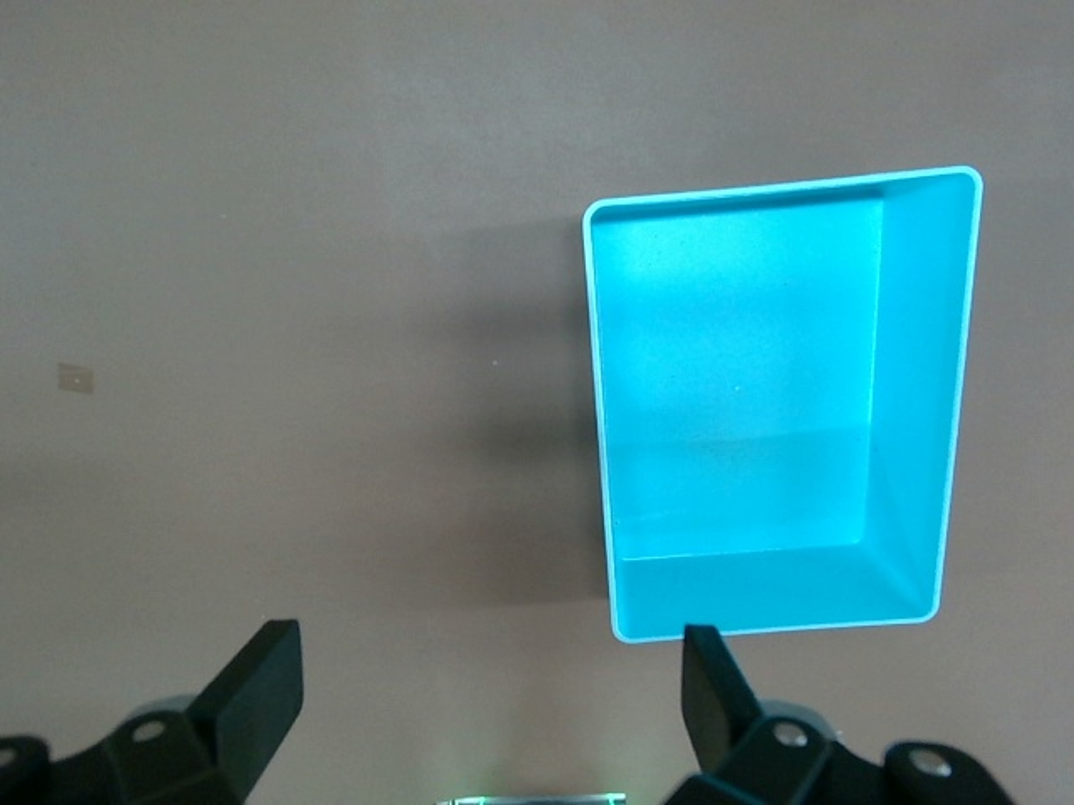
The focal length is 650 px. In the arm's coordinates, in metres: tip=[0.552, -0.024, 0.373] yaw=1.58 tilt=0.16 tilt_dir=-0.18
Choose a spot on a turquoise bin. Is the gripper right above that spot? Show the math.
Turquoise bin: pixel (920, 386)
Spot straight below the gripper: (536, 355)
Error right in the image ≈ 0.276 m
Error up in the image ≈ -0.012 m
Image right, in the arm's axes = (cos(yaw), sin(yaw)) = (cos(1.58), sin(1.58)) = (-0.009, 1.000)
Image up, in the arm's axes = (-sin(yaw), cos(yaw)) = (-1.000, -0.009)
Move = error right * image right + error up * image up = 0.276 * (-0.009, 1.000) + (-0.012) * (-1.000, -0.009) = (0.010, 0.276) m
Target = tip + move = (0.552, -0.024) + (0.010, 0.276) = (0.562, 0.252) m
Length of the move = sqrt(0.010^2 + 0.276^2) = 0.276 m
Lined up (within 0.02 m)? 0.276 >= 0.02, so no
